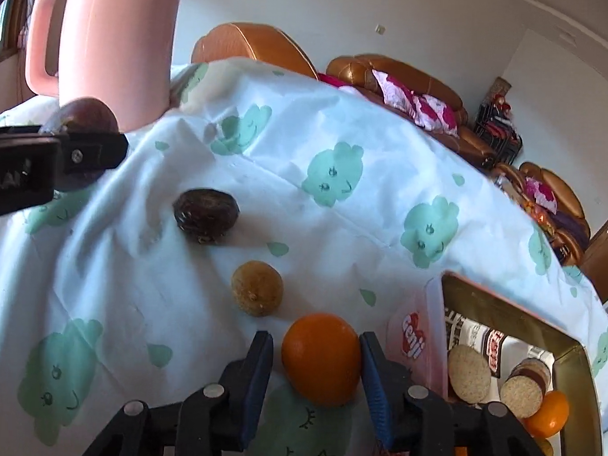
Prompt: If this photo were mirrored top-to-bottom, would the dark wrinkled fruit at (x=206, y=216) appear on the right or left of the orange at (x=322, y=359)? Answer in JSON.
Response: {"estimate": "left"}

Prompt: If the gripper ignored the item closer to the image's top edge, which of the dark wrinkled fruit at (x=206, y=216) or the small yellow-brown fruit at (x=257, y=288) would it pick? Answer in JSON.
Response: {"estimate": "the small yellow-brown fruit"}

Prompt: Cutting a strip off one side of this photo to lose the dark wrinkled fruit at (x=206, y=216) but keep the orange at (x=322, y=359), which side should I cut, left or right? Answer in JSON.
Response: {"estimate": "left"}

